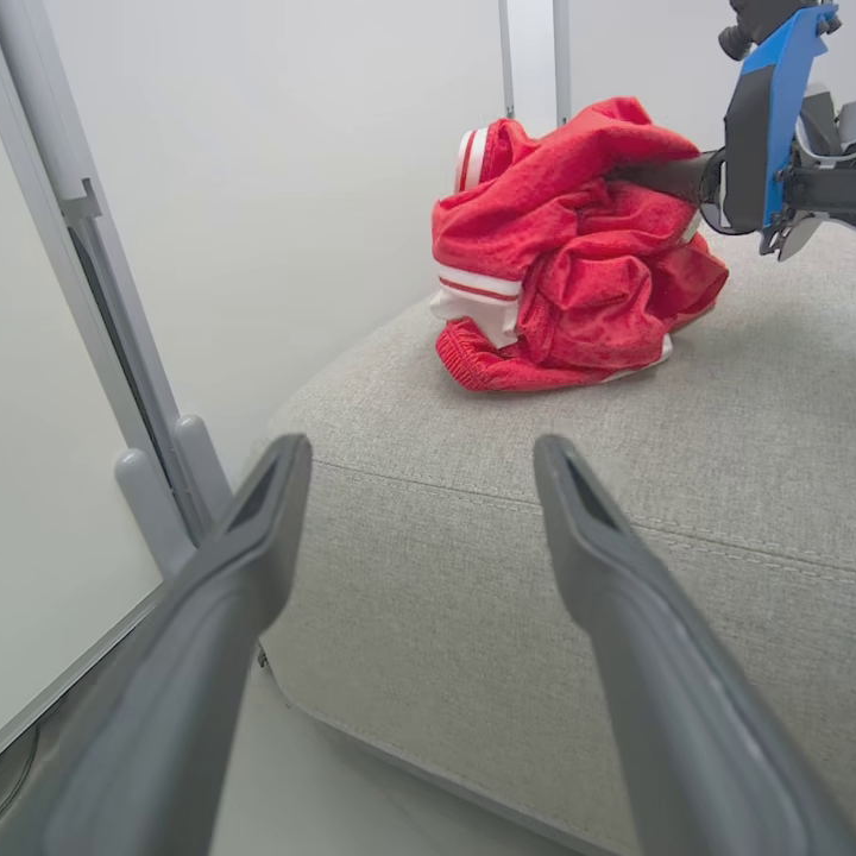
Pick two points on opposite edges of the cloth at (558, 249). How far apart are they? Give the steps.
Actual size ≈ 14.7 cm
Endpoints: (439, 271), (689, 225)
Size in pixels = √((689 − 439)² + (271 − 225)²) = 254 px
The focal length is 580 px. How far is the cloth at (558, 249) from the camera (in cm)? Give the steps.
Depth = focal length × actual size / size in pixels = 580 × 14.7 / 254 = 33.6 cm
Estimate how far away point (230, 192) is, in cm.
67.3
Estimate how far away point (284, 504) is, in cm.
8.9
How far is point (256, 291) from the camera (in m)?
0.730
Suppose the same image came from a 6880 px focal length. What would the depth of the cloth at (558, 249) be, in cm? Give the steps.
Depth = focal length × actual size / size in pixels = 6880 × 14.7 / 254 = 398.2 cm
